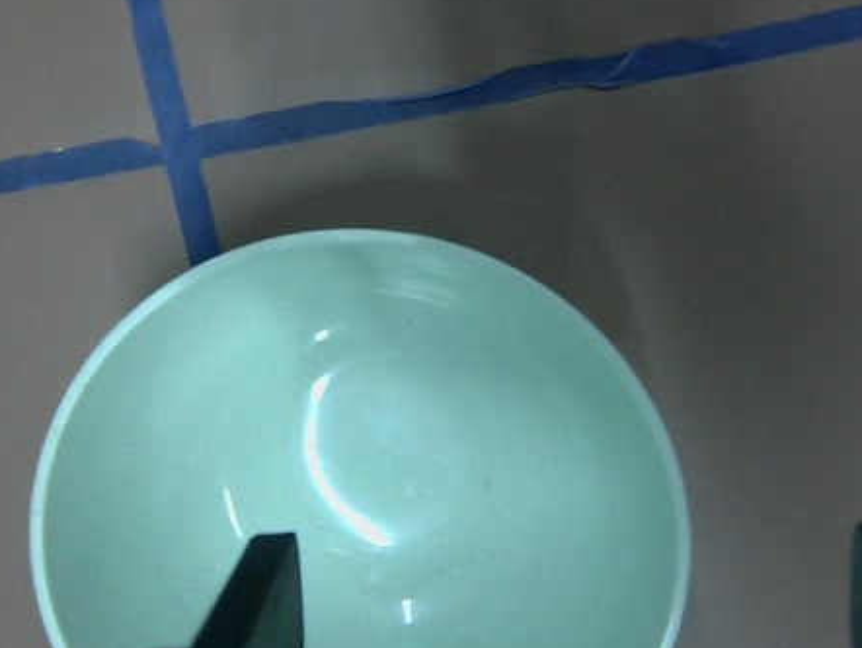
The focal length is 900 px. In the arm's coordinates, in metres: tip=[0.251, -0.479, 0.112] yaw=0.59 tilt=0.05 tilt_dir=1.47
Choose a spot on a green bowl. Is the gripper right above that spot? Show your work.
Green bowl: pixel (375, 395)
Spot straight below the gripper: (536, 405)
Error right in the picture ≈ -0.047 m
Error up in the picture ≈ 0.002 m
Picture right, in the arm's axes = (cos(yaw), sin(yaw)) = (cos(0.59), sin(0.59)) = (0.831, 0.556)
Picture up, in the arm's axes = (-sin(yaw), cos(yaw)) = (-0.556, 0.831)
Move = error right · picture right + error up · picture up = -0.047 · (0.831, 0.556) + 0.002 · (-0.556, 0.831) = (-0.040, -0.024) m
Goal = tip + move = (0.251, -0.479) + (-0.040, -0.024) = (0.211, -0.503) m
Distance to move = √((-0.040)² + (-0.024)²) = 0.047 m
Lined up (within 0.02 m)? 0.047 ≥ 0.02, so no
